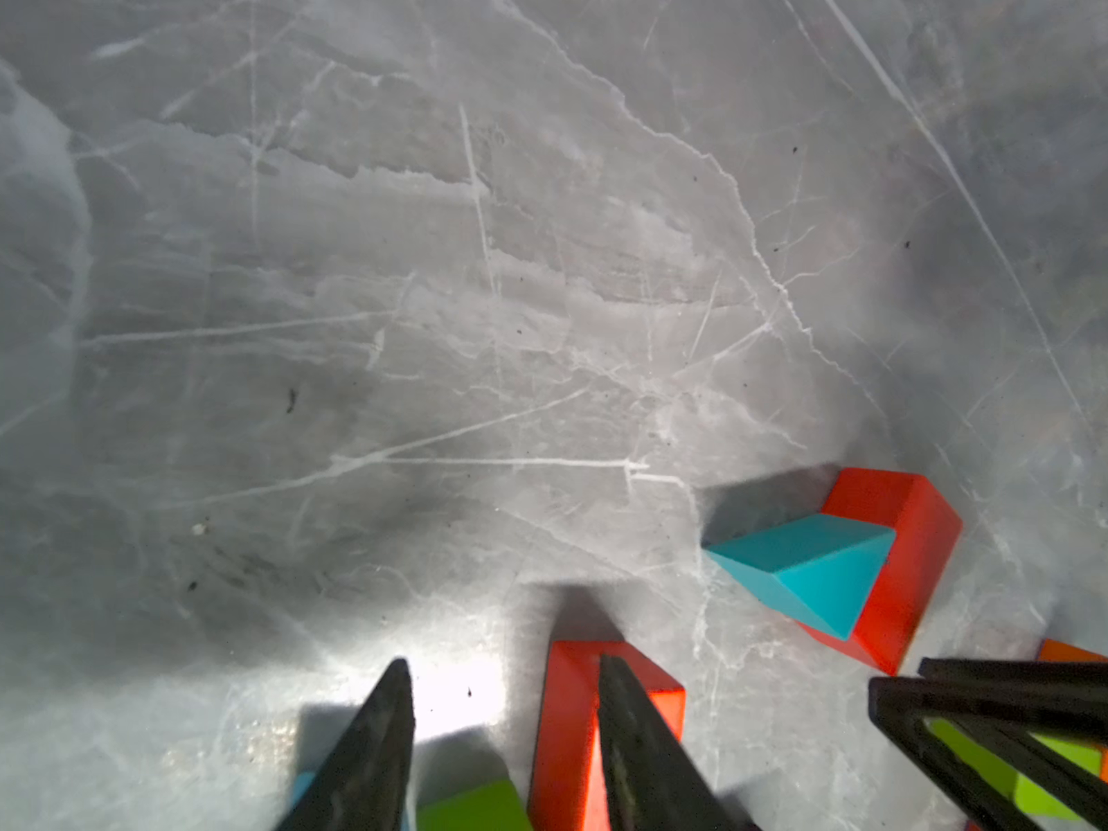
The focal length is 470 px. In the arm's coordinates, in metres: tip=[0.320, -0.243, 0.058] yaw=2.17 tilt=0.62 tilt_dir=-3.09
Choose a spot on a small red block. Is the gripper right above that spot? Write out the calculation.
Small red block: pixel (566, 803)
Going straight down, the gripper lands at: (468, 608)
Error right in the picture ≈ 0.023 m
Error up in the picture ≈ -0.046 m
Picture right, in the arm's axes = (cos(yaw), sin(yaw)) = (cos(2.17), sin(2.17)) = (-0.564, 0.826)
Picture up, in the arm's axes = (-sin(yaw), cos(yaw)) = (-0.826, -0.564)
Move = error right * picture right + error up * picture up = 0.023 * (-0.564, 0.826) + (-0.046) * (-0.826, -0.564) = (0.025, 0.045) m
Goal = tip + move = (0.320, -0.243) + (0.025, 0.045) = (0.345, -0.198) m
Length of the move = sqrt(0.025^2 + 0.045^2) = 0.051 m
Lined up (within 0.02 m)? 0.051 >= 0.02, so no
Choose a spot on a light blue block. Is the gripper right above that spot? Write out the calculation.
Light blue block: pixel (811, 564)
Going straight down, the gripper lands at: (468, 608)
Error right in the picture ≈ 0.100 m
Error up in the picture ≈ 0.010 m
Picture right, in the arm's axes = (cos(yaw), sin(yaw)) = (cos(2.17), sin(2.17)) = (-0.564, 0.826)
Picture up, in the arm's axes = (-sin(yaw), cos(yaw)) = (-0.826, -0.564)
Move = error right * picture right + error up * picture up = 0.100 * (-0.564, 0.826) + 0.010 * (-0.826, -0.564) = (-0.065, 0.077) m
Goal = tip + move = (0.320, -0.243) + (-0.065, 0.077) = (0.255, -0.166) m
Length of the move = sqrt((-0.065)^2 + 0.077^2) = 0.101 m
Lined up (within 0.02 m)? 0.101 >= 0.02, so no
